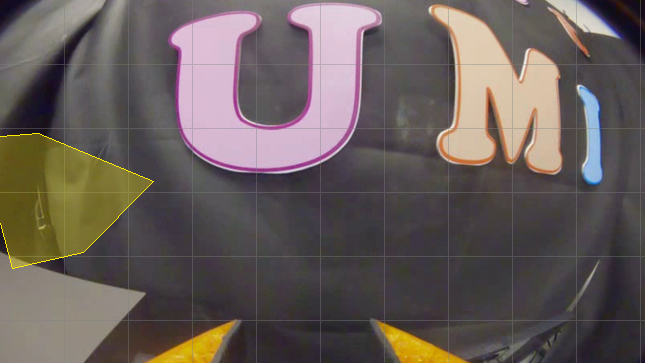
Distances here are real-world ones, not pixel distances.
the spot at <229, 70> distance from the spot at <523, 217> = 534 mm
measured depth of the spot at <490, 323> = 403 mm
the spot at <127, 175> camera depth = 356 mm
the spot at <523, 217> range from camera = 360 mm
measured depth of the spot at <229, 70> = 319 mm
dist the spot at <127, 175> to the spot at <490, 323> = 787 mm
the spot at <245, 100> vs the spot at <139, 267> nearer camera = The spot at <245, 100>
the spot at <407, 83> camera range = 322 mm
